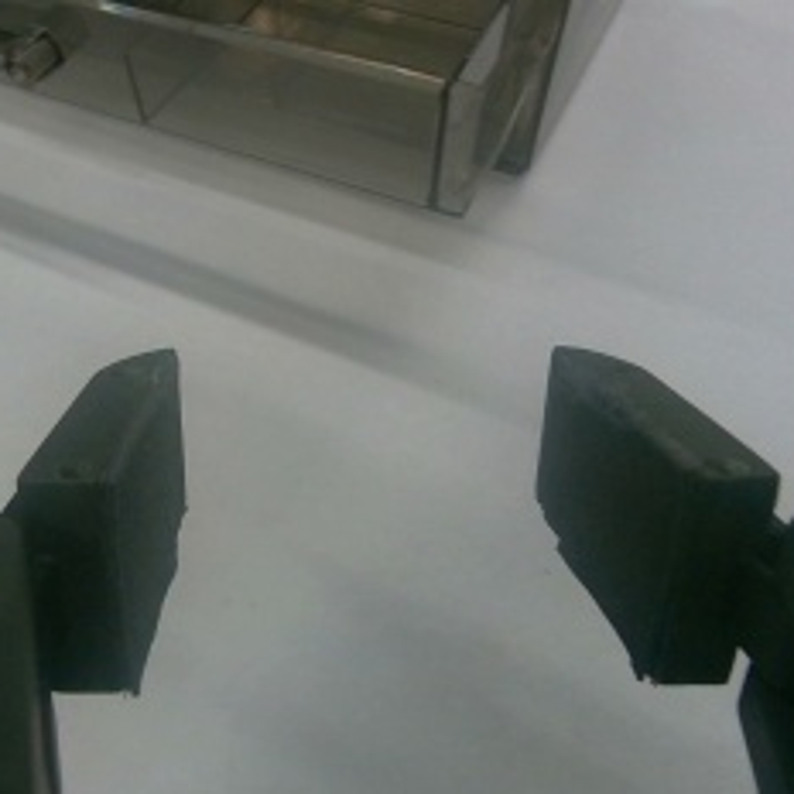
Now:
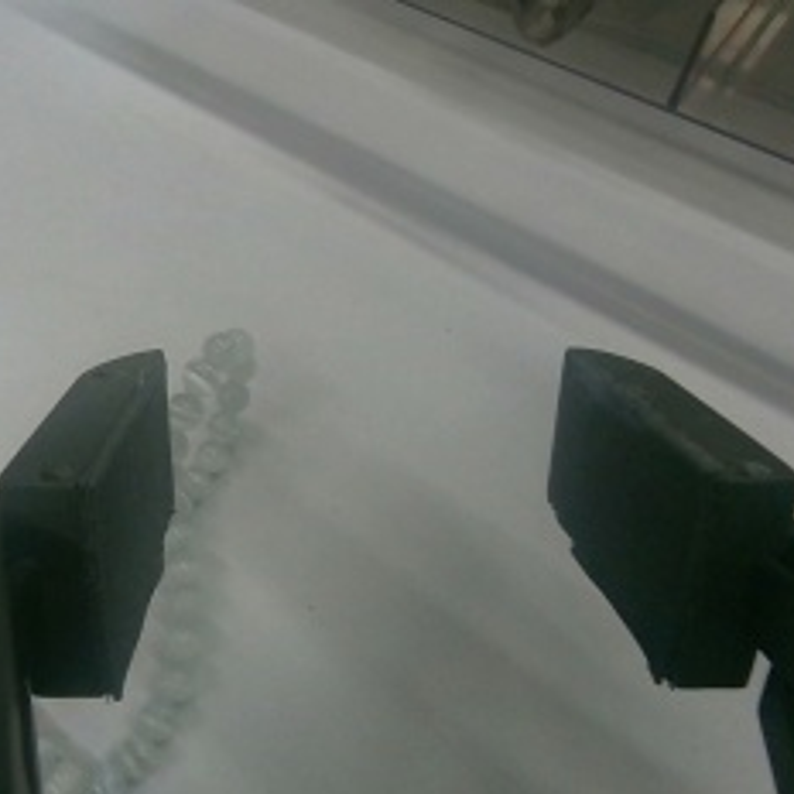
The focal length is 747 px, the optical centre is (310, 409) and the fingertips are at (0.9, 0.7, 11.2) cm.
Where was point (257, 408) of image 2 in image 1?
out of view
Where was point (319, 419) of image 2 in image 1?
out of view
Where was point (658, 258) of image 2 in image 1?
[208, 239]
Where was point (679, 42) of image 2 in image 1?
[123, 77]
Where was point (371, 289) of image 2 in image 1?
out of view
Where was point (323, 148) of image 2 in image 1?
out of view
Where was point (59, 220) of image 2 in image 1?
out of view
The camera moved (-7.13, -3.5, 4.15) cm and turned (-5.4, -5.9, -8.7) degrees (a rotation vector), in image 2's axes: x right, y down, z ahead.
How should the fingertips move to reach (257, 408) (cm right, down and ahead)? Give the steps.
In image 1: out of view, so can't triangulate
Estimated depth ≈ 13.9 cm
Right of the camera = (x - centre x) * depth / focal length = (257 - 310) * 13.9 / 747 = -1.0 cm
Down from the camera = (y - centre y) * depth / focal length = (408 - 409) * 13.9 / 747 = 0.0 cm
Offset = (right, down, depth) - fingertips = (-1.0, 0.0, 13.9) - (0.9, 0.7, 11.2) = (-1.9, -0.7, 2.7) cm
Between the fingers? no
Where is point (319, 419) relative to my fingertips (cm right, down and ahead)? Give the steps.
In image 1: out of view, so can't triangulate
Estimated depth ≈ 13.8 cm
Right of the camera = (x - centre x) * depth / focal length = (319 - 310) * 13.8 / 747 = 0.2 cm
Down from the camera = (y - centre y) * depth / focal length = (419 - 409) * 13.8 / 747 = 0.2 cm
Offset = (right, down, depth) - fingertips = (0.2, 0.2, 13.8) - (0.9, 0.7, 11.2) = (-0.7, -0.5, 2.6) cm
Between the fingers? no
